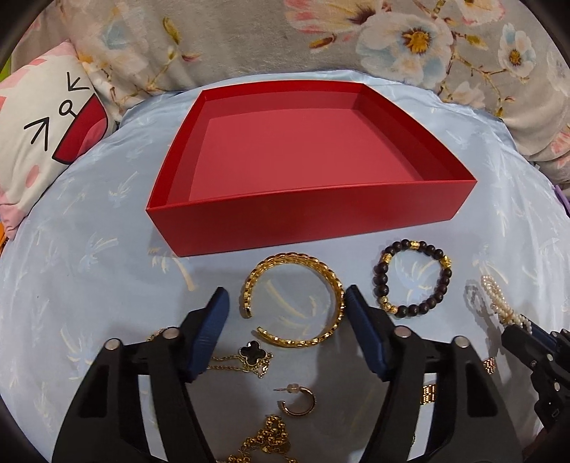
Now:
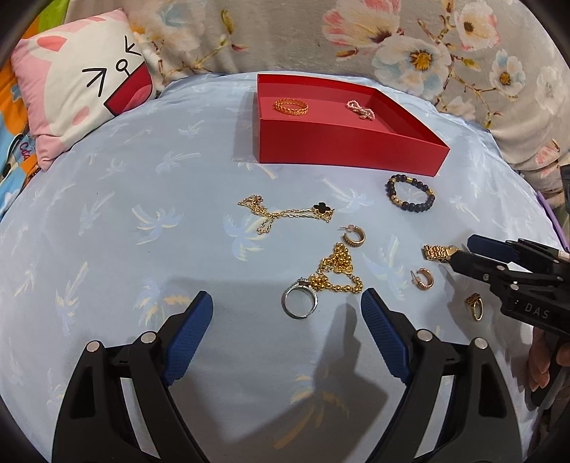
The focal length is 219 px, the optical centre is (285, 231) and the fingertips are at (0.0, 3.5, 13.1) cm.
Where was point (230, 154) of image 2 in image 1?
[147, 240]
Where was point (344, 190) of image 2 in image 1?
[300, 302]
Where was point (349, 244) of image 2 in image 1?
[288, 416]
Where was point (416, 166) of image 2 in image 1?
[427, 214]
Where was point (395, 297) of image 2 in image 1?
out of view
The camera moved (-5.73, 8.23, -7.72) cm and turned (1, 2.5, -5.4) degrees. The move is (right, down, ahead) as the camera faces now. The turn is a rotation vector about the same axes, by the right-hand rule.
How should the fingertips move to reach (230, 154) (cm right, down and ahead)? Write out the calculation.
Match in image 1: (147, 240)
Lens distortion: too large to triangulate
Depth ≈ 22.1 cm
Right of the camera ≈ -5.9 cm
Down from the camera ≈ -8.3 cm
Offset = (right, down, depth) - fingertips = (-5.9, -8.3, 22.1) - (0.0, 3.5, 13.1) = (-5.9, -11.8, 9.0) cm
Between the fingers? no
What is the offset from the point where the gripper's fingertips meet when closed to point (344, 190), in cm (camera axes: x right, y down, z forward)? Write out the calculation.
Match in image 1: (300, 302)
Lens distortion: small
Without the rotation = (300, 302) rotated by (-1, -2.5, 5.4) degrees = (284, 307)
Disparity in y = 307 - 190 = 117 px
Pixels from centre = 307 - 231 = 76 px
Depth = (focal length * move down - pixels from centre * move ahead) / disparity = (219 * 8.23 - 76 * (-7.72)) / 117 = (1802.37 - (-586.72)) / 117 = 2389.09 / 117 = 20.4 cm
Right of the camera ≈ 5.7 cm
Down from the camera ≈ -4.0 cm
Offset = (right, down, depth) - fingertips = (5.7, -4.0, 20.4) - (0.0, 3.5, 13.1) = (5.7, -7.5, 7.3) cm
Between the fingers? no
